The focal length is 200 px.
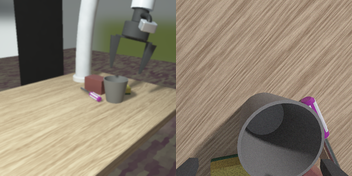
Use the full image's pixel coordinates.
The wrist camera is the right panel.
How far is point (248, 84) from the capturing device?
24.6 centimetres

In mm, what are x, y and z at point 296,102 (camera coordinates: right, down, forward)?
(28, 13, 180)

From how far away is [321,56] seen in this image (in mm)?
260

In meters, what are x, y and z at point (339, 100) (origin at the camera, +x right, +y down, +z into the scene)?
(0.104, 0.017, 0.281)

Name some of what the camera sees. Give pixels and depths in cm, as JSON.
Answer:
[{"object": "cup", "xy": [278, 136], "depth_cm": 25.1}, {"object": "screwdriver", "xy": [326, 144], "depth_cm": 27.5}]

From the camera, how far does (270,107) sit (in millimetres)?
255

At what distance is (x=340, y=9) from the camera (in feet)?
0.828

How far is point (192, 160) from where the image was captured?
0.471 feet

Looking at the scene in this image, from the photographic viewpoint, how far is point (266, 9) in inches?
9.12

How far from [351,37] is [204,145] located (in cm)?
23.3

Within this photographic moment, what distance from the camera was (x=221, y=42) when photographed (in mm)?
228

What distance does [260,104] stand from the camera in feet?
0.599
